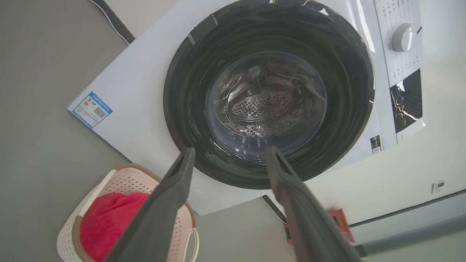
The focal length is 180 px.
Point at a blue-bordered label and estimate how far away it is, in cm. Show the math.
Pixel: (93, 110)
Endpoints: (82, 101), (101, 120)
Size in the image = √((101 - 82)² + (120 - 101)²) = 27 px
True size ≈ 6.7 cm
Distance = focal length · true size / size in the image = 180 · 6.7 / 27 = 44.7 cm
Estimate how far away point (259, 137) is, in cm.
53.0
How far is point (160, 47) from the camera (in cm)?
36.9
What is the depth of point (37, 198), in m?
0.349
